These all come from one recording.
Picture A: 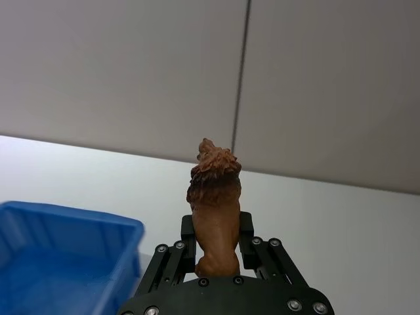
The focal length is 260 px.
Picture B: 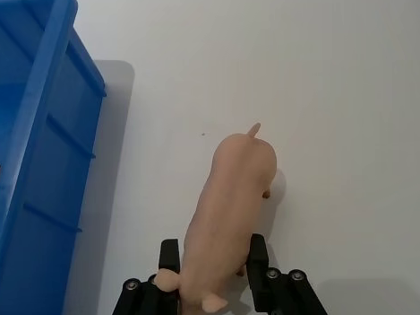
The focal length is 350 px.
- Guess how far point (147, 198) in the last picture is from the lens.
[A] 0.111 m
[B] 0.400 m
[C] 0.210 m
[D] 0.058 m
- C
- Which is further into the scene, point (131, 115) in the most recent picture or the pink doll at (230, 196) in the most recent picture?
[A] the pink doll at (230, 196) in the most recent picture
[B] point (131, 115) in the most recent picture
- B
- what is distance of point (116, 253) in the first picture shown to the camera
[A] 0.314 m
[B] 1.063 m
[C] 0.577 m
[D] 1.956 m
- A
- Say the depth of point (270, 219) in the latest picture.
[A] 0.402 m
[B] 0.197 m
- B
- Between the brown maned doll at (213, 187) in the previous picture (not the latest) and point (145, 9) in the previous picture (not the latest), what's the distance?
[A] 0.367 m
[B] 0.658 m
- A
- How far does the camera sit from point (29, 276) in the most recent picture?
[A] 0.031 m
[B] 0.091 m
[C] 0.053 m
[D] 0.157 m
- D
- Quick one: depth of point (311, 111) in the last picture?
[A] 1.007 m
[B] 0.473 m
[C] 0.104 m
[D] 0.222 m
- D
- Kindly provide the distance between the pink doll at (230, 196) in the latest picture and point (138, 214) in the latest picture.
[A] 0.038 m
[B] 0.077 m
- B
